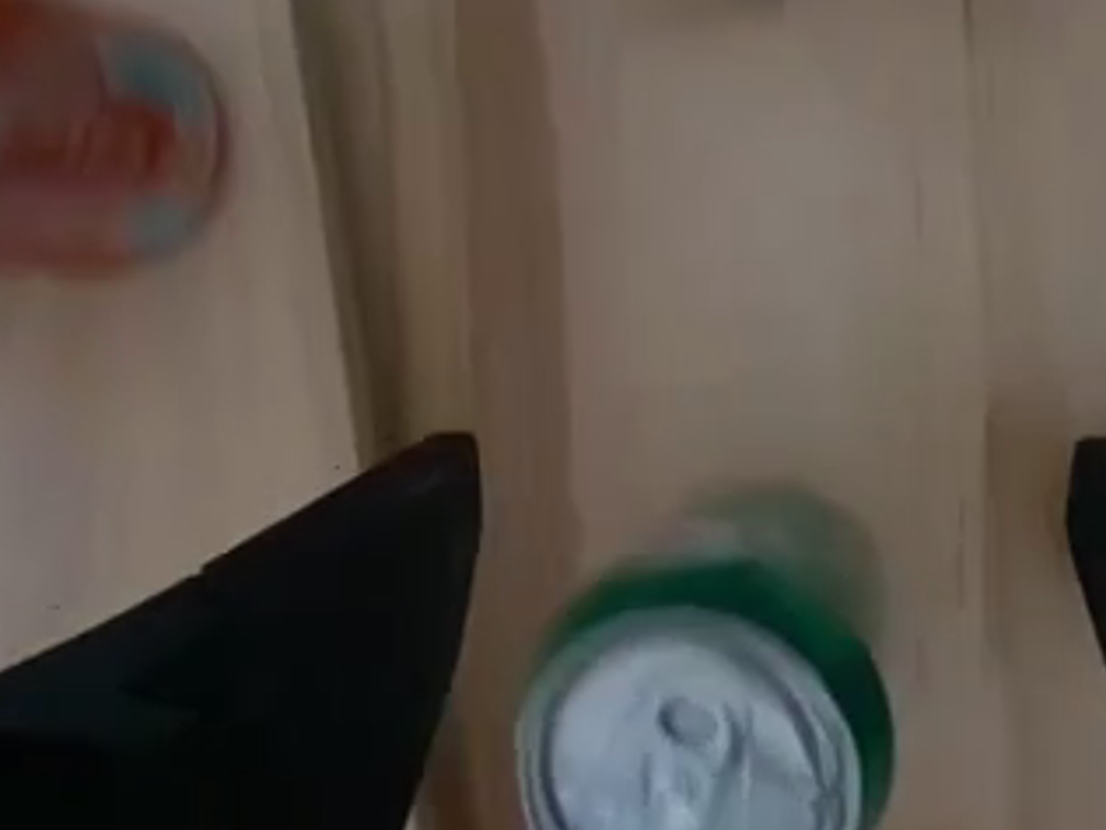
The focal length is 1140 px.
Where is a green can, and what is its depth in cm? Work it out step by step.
Location: (701, 740)
Endpoints: (518, 726), (884, 691)
Apparent span = √((884 − 518)² + (726 − 691)²) = 368 px
Real span ≈ 6.0 cm
Distance from the camera = focal length × real span / apparent span = 1140 × 6.0 / 368 = 18.6 cm
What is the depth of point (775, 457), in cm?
29.8
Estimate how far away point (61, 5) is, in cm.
22.8
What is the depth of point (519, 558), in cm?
30.8
